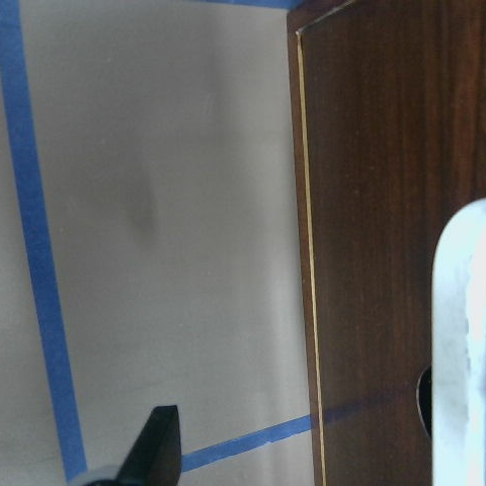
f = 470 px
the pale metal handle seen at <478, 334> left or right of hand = Right
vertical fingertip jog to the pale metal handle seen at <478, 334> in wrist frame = Up by 4.2 cm
